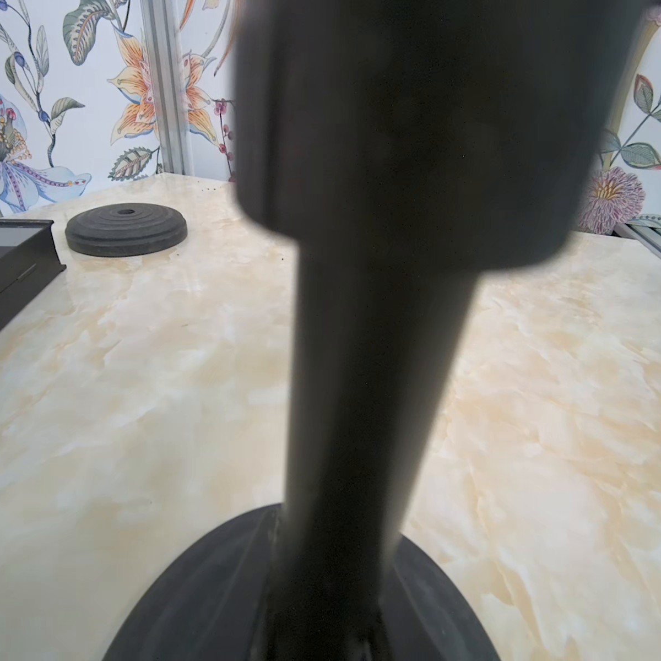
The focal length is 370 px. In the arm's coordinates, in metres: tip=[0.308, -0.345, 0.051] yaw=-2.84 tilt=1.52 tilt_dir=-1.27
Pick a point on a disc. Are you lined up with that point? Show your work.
Disc: pixel (119, 230)
Going straight down, the gripper lands at: (310, 627)
Offset right in the image ≈ -0.183 m
Offset up in the image ≈ 0.282 m
Image right, in the arm's axes = (cos(yaw), sin(yaw)) = (cos(-2.84), sin(-2.84)) = (-0.955, -0.297)
Image up, in the arm's axes = (-sin(yaw), cos(yaw)) = (0.297, -0.955)
Move = offset right × image right + offset up × image up = -0.183 × (-0.955, -0.297) + 0.282 × (0.297, -0.955) = (0.259, -0.215) m
Target = tip + move = (0.308, -0.345) + (0.259, -0.215) = (0.567, -0.560) m
Distance to move = √(0.259² + (-0.215)²) = 0.337 m
Lined up (within 0.02 m)? 0.337 ≥ 0.02, so no
